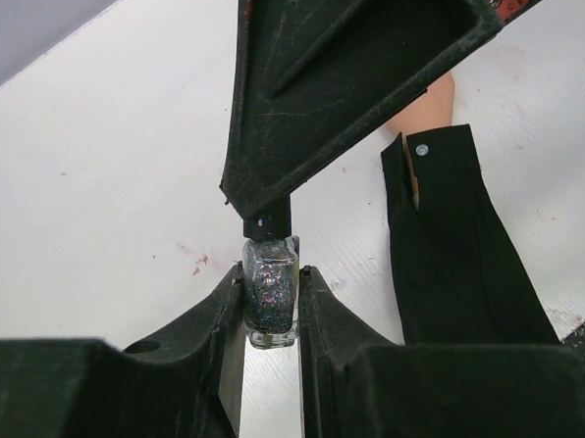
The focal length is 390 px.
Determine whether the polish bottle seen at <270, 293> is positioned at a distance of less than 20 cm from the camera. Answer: yes
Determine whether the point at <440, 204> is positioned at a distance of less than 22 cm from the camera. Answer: no
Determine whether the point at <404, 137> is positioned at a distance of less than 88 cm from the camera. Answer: yes
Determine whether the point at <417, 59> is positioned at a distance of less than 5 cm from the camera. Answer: no
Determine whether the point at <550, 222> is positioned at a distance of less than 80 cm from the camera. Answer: yes
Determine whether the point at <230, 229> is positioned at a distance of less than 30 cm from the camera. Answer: no
